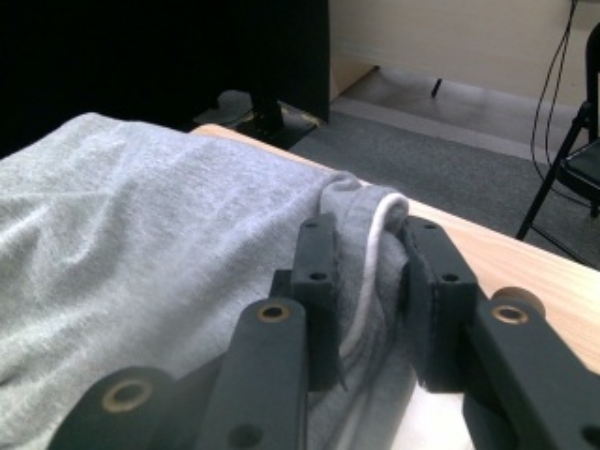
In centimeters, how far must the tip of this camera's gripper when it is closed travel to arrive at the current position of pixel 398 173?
148.4

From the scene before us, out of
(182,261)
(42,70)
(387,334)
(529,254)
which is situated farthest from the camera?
(42,70)

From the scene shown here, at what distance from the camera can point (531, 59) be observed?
126.3 centimetres

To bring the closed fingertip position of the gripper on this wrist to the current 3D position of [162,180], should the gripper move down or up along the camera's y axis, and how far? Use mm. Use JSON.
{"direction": "up", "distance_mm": 24}

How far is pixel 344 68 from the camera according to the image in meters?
1.943

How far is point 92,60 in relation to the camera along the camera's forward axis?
3.844 ft

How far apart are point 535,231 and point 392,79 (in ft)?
3.767

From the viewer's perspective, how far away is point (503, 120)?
65.90 inches

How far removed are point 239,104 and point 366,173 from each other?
723 mm

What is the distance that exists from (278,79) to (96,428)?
1668mm

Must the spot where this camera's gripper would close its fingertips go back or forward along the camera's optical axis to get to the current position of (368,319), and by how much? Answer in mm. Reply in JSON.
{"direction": "back", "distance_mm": 23}

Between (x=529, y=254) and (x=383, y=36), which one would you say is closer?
(x=529, y=254)

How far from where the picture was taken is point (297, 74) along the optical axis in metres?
1.523

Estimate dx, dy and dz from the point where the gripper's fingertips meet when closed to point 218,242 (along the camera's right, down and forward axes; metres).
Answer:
(-0.044, 0.000, 0.025)

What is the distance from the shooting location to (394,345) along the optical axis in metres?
0.092

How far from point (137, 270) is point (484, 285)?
354 mm

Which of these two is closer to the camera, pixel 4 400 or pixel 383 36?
pixel 4 400

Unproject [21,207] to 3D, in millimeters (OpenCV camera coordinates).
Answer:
(-105, -7, 163)

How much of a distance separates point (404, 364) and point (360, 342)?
1.3 cm

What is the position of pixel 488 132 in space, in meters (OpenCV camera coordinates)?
(0.786, -0.387, 1.634)

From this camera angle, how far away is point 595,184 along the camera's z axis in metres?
0.797

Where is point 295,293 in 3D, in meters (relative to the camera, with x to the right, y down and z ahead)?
(-0.001, 0.012, 0.075)

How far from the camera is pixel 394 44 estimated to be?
5.167 feet

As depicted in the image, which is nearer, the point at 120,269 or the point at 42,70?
the point at 120,269

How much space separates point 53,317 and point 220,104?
1.889m

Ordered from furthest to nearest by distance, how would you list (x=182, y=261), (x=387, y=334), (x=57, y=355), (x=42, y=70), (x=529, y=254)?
(x=42, y=70) > (x=529, y=254) > (x=182, y=261) > (x=57, y=355) > (x=387, y=334)

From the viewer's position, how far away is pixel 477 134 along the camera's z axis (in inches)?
64.54
